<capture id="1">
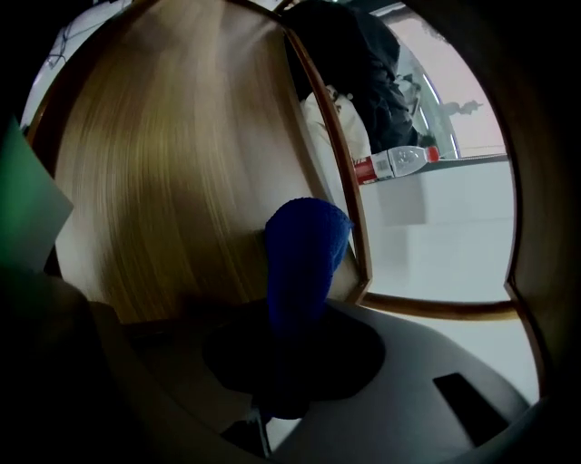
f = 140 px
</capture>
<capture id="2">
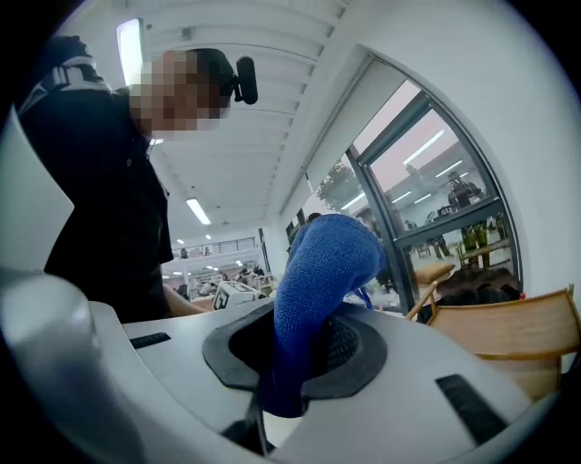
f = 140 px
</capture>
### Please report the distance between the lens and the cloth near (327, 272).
It's 67mm away.

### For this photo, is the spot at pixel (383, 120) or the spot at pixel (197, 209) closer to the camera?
Pretty sure it's the spot at pixel (383, 120).

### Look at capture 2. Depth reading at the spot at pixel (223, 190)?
Roughly 2361mm from the viewpoint.

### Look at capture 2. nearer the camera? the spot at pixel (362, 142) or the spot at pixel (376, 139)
The spot at pixel (376, 139) sits closer.

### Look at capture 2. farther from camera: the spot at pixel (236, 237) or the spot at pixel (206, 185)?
Farther: the spot at pixel (236, 237)

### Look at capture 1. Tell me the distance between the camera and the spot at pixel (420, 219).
It's roughly 196mm from the lens.

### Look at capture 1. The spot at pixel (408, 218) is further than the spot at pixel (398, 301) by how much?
By about 70mm.

